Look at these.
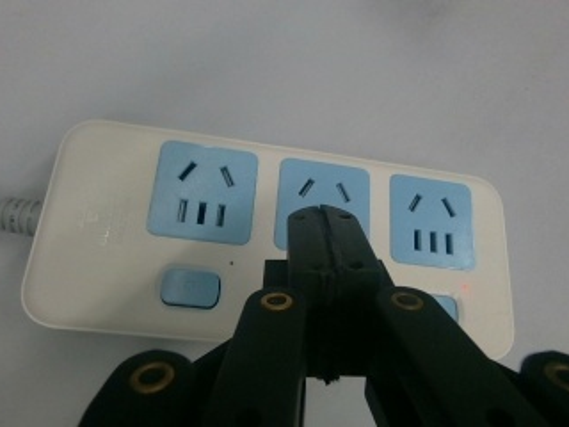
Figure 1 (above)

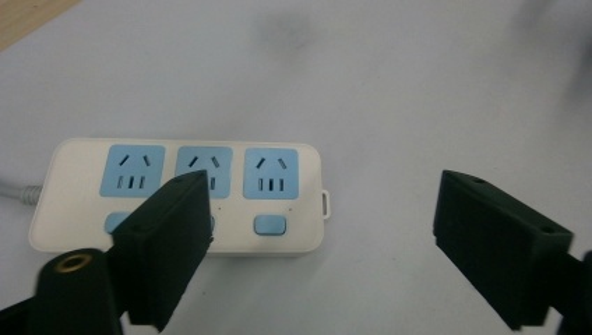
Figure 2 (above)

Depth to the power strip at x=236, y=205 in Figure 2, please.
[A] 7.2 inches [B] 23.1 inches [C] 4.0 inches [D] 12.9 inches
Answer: [A]
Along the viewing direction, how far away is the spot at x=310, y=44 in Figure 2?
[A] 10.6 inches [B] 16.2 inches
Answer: [A]
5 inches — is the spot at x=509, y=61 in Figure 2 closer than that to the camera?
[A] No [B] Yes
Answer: [A]
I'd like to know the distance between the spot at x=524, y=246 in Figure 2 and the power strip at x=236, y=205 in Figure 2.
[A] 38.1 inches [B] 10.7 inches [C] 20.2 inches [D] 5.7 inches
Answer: [D]
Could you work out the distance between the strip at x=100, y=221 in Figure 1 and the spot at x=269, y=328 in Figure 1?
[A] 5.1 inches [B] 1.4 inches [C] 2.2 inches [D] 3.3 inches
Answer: [D]
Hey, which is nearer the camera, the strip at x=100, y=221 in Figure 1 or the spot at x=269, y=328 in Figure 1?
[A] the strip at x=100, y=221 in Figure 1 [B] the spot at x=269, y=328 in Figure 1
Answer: [B]
